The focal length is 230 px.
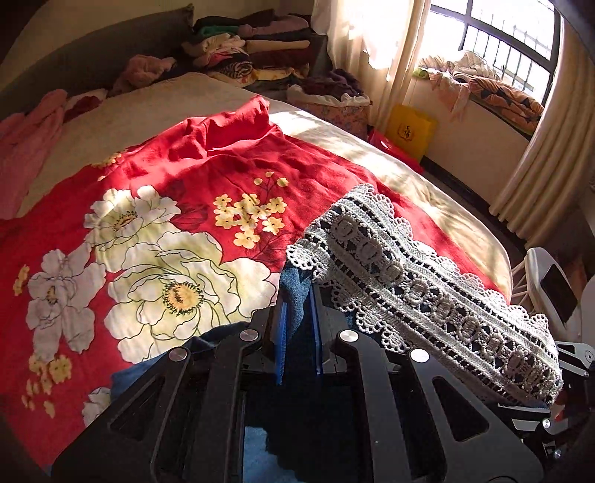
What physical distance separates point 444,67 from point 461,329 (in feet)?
5.747

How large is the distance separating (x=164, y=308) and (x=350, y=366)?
7.34 inches

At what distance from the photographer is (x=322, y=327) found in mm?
83

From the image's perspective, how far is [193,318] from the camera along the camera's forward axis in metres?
0.184

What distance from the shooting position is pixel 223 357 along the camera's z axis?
0.063 meters

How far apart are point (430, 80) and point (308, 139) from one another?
50.58 inches

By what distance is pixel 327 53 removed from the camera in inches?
52.12

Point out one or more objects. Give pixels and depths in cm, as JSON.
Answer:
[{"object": "bed", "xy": [335, 138], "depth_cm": 48.2}]

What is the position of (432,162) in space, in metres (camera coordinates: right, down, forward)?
(0.938, -0.514, 1.324)

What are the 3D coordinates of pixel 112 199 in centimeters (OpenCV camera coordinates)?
(-27.1, -5.5, 25.3)

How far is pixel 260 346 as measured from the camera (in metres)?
0.075

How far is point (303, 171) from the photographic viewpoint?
0.330 m

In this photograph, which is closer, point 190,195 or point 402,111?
point 190,195

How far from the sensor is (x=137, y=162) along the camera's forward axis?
0.287 m

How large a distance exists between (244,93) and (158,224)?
28.79 inches

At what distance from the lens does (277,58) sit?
126.1 centimetres

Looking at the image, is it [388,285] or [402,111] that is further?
[402,111]

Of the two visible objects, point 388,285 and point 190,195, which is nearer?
point 388,285
